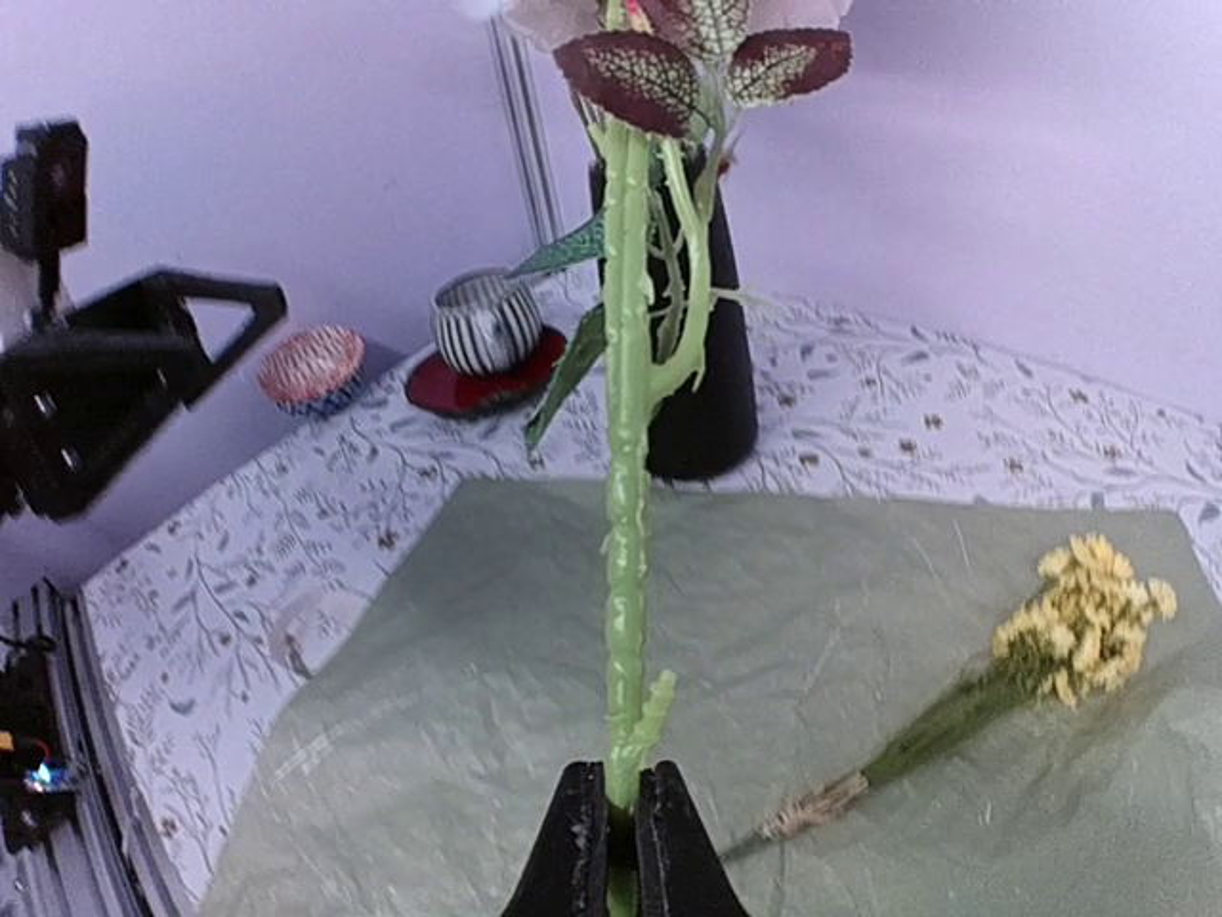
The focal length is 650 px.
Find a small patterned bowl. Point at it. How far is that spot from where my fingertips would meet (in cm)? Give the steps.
Where the fingertips would meet: pixel (622, 787), depth ≈ 9.3 cm
Small patterned bowl: pixel (485, 316), depth ≈ 53.8 cm
Forward = object depth - fingertip depth = 53.8 - 9.3 = 44.5 cm
Right of the fingertips ≈ -11.0 cm
Down from the fingertips ≈ -17.0 cm
Distance = √(forward² + right² + down²) = √(44.5² + (-11.0)² + (-17.0)²) = 48.9 cm
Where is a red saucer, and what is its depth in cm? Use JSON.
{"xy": [440, 390], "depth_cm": 58.1}
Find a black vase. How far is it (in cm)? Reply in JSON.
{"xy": [707, 428], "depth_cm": 41.5}
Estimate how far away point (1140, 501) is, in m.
0.347
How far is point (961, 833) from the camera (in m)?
0.220
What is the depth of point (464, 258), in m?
0.763
